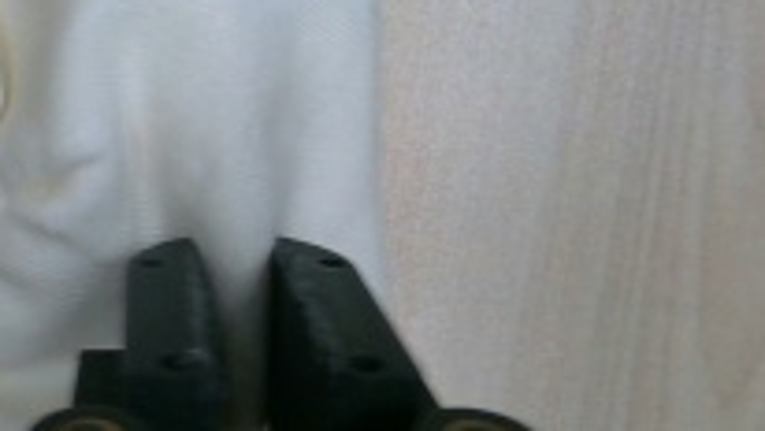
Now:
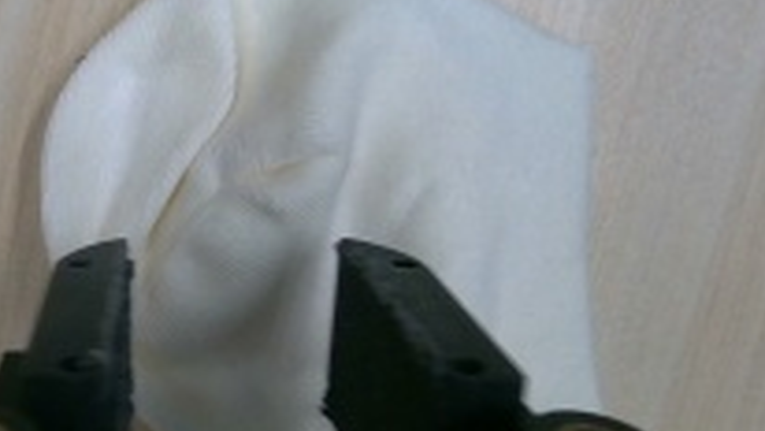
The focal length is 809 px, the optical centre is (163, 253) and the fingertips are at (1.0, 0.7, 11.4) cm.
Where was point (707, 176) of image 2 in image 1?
[529, 118]
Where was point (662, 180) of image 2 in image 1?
[481, 121]
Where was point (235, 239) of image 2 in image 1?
[31, 257]
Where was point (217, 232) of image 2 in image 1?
[13, 252]
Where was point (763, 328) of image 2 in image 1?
[606, 271]
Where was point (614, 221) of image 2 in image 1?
[432, 171]
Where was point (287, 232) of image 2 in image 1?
[75, 244]
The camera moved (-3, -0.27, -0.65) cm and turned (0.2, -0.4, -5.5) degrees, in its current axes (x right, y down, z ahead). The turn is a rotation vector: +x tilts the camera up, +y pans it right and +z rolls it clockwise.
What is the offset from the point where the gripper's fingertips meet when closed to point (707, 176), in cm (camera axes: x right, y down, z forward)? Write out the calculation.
Match in image 1: (529, 118)
Lens distortion: small
With the camera's turn undone = (529, 118) rotated by (-0.2, 0.4, 5.5) degrees = (547, 157)
Disparity in x = 547 - 707 = -160 px
Pixels from centre = 547 - 163 = 384 px
Depth = (focal length · move right - pixels from centre · move ahead) / disparity = (809 · (-3) - 384 · (-0.65)) / (-160) = (-2427 - (-249.6)) / (-160) = -2177.4 / (-160) = 13.6 cm
Right of the camera = (x - centre x) · depth / focal length = (707 - 163) · 13.6 / 809 = 9.1 cm
Down from the camera = (y - centre y) · depth / focal length = (176 - 253) · 13.6 / 809 = -1.3 cm
Offset = (right, down, depth) - fingertips = (9.1, -1.3, 13.6) - (1.0, 0.7, 11.4) = (8.1, -2.0, 2.2) cm
Between the fingers? no
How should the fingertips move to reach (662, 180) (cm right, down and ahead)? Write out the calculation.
Match in image 1: (481, 121)
Lens distortion: small
With the camera's turn undone = (481, 121) rotated by (-0.2, 0.4, 5.5) degrees = (498, 155)
Disparity in x = 498 - 662 = -164 px
Pixels from centre = 498 - 163 = 335 px
Depth = (focal length · move right - pixels from centre · move ahead) / disparity = (809 · (-3) - 335 · (-0.65)) / (-164) = (-2427 - (-217.75)) / (-164) = -2209.25 / (-164) = 13.5 cm
Right of the camera = (x - centre x) · depth / focal length = (662 - 163) · 13.5 / 809 = 8.3 cm
Down from the camera = (y - centre y) · depth / focal length = (180 - 253) · 13.5 / 809 = -1.2 cm
Offset = (right, down, depth) - fingertips = (8.3, -1.2, 13.5) - (1.0, 0.7, 11.4) = (7.3, -1.9, 2.1) cm
Between the fingers? no
